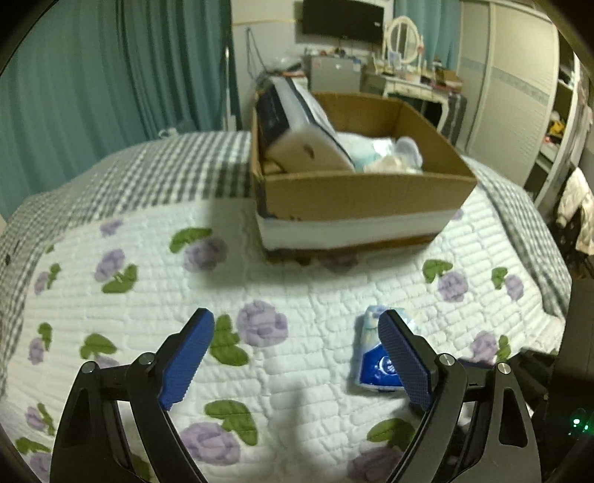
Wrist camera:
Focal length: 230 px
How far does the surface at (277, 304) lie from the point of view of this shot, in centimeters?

roughly 20.2 cm

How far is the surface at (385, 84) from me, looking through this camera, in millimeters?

roughly 1357 mm

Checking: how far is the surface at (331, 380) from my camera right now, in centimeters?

roughly 16.7 cm

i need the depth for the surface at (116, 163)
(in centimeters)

roughly 34.2 cm

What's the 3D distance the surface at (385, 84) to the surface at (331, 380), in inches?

roughly 77.6 in

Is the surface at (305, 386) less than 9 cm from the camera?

no

